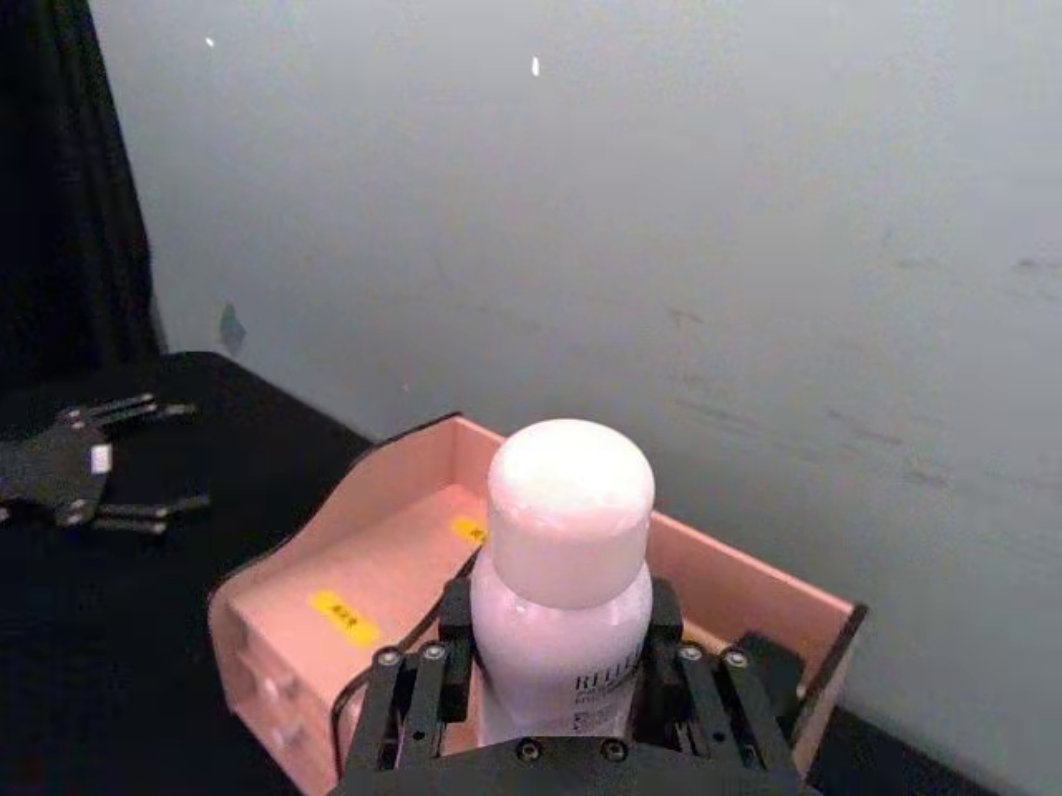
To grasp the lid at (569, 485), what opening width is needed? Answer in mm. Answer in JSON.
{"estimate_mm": 30}

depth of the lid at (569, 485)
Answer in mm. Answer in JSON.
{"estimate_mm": 119}

